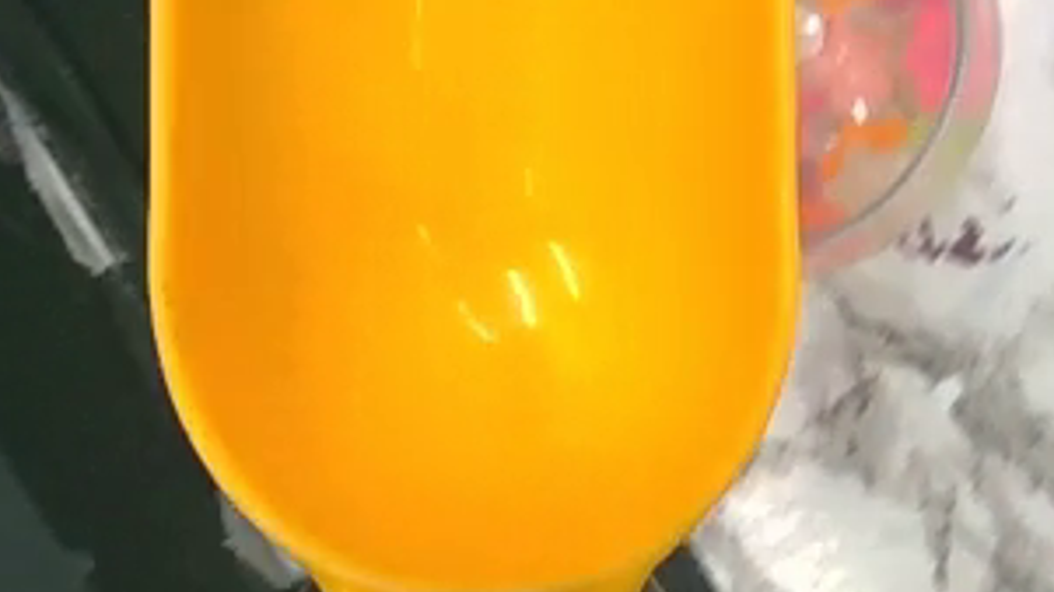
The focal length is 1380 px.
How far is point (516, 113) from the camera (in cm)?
13.4
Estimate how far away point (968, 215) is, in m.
0.310
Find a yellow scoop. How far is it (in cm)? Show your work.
Pixel: (477, 250)
Edges: (180, 406), (768, 406)
Apparent span = 768 - 180 = 588 px
Real span ~ 5.3 cm
Depth = focal length * real span / apparent span = 1380 * 5.3 / 588 = 12.4 cm
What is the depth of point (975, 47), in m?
0.302
